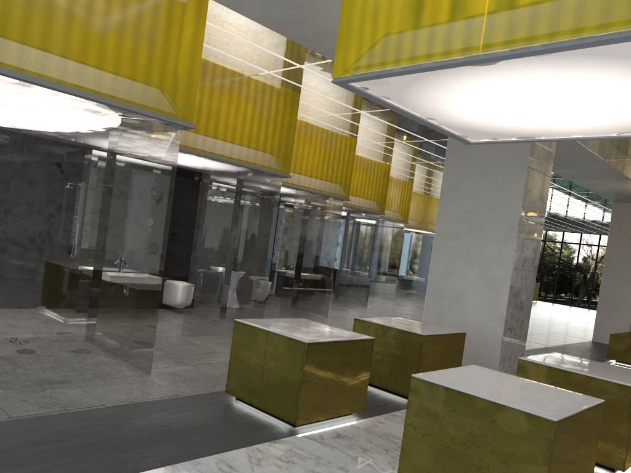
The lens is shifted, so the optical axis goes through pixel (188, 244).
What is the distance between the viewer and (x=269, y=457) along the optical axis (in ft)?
18.7

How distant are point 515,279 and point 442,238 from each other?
1583mm

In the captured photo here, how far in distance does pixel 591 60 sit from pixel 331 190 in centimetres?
1221

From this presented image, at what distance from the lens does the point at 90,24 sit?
268 inches

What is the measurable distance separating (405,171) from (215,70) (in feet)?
47.4

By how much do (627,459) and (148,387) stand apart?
19.8ft

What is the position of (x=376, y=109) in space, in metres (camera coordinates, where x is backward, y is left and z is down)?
(-13.21, -4.75, -3.40)

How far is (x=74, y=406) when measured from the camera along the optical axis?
6419 millimetres

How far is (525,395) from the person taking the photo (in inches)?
203

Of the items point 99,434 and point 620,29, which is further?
point 99,434

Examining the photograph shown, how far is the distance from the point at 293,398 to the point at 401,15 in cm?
446

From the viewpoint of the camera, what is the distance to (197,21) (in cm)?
786

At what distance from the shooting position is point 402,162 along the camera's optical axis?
20330 mm

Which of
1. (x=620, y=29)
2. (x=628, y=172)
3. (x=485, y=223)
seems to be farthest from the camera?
(x=628, y=172)

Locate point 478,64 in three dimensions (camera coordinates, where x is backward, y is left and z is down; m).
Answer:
(-4.73, -2.62, -1.62)

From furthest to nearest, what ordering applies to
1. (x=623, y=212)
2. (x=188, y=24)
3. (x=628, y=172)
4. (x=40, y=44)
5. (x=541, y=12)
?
(x=623, y=212), (x=628, y=172), (x=188, y=24), (x=40, y=44), (x=541, y=12)

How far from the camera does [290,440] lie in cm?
626

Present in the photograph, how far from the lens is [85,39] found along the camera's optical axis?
677 centimetres

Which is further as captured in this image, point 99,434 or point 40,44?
point 40,44

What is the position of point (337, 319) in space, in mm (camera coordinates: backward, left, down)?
(-17105, -4879, 2435)

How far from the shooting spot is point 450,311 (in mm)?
11060

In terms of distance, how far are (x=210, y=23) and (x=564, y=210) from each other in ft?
92.4

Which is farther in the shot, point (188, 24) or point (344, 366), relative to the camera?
point (188, 24)
